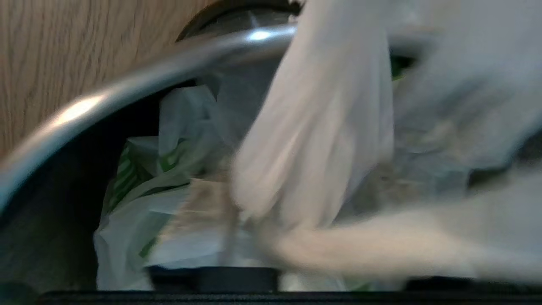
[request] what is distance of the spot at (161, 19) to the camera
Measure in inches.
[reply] Maybe 12.5 inches.
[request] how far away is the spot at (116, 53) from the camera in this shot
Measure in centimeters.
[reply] Around 32.6 centimeters.
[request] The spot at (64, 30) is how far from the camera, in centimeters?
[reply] The camera is 31.0 centimeters from the spot at (64, 30).
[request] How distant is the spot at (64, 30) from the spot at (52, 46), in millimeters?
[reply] Just about 26 millimeters.
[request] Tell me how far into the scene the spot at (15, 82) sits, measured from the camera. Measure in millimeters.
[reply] Maybe 326 millimeters.
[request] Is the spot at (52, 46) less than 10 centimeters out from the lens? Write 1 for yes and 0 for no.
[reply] 0
